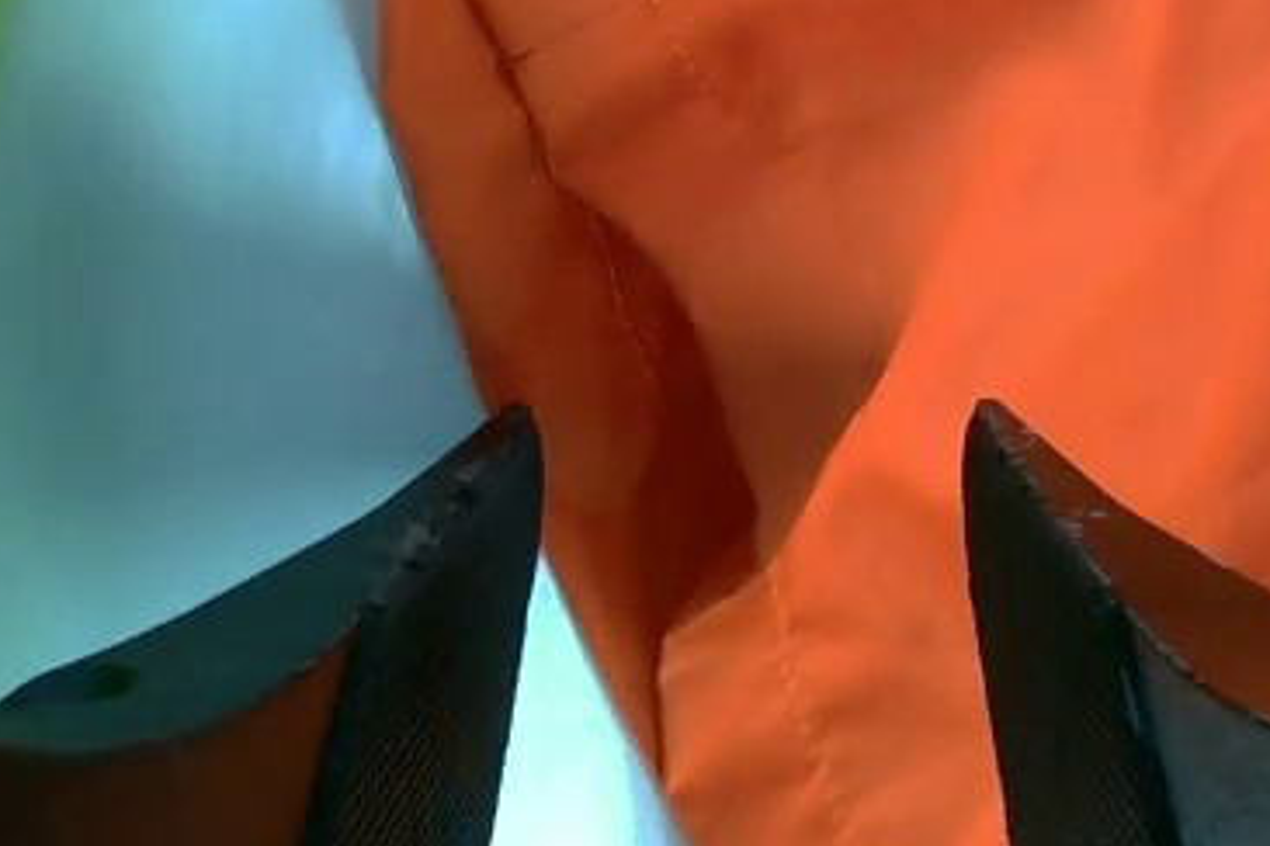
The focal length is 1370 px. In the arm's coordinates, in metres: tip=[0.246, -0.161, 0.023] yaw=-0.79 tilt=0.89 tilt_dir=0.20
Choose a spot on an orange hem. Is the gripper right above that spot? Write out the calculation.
Orange hem: at (785, 584)
Where the gripper would land: (654, 396)
Gap right in the picture: about 0.018 m
Gap up in the picture: about -0.027 m
Picture right, in the arm's axes = (cos(yaw), sin(yaw)) = (cos(-0.79), sin(-0.79)) = (0.704, -0.710)
Picture up, in the arm's axes = (-sin(yaw), cos(yaw)) = (0.710, 0.704)
Move = gap right * picture right + gap up * picture up = 0.018 * (0.704, -0.710) + (-0.027) * (0.710, 0.704) = (-0.006, -0.032) m
Target = tip + move = (0.246, -0.161) + (-0.006, -0.032) = (0.240, -0.193) m
Distance to move = sqrt((-0.006)^2 + (-0.032)^2) = 0.033 m
Lined up (within 0.02 m)? 0.033 >= 0.02, so no
